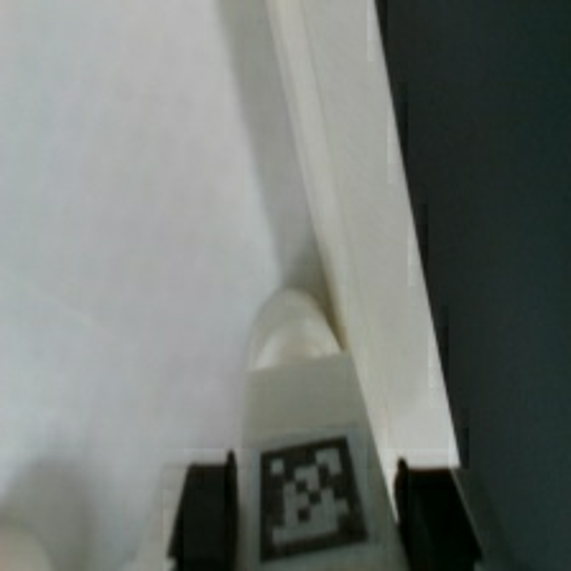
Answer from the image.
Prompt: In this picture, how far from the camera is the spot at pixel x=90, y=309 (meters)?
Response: 0.143m.

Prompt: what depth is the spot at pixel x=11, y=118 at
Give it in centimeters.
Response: 13.3cm.

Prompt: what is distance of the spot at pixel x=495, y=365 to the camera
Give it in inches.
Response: 6.6in.

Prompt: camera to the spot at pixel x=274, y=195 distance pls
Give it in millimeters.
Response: 146mm.

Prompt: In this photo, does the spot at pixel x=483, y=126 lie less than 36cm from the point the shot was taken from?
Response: Yes.

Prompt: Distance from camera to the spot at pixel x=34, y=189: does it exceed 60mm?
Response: Yes.

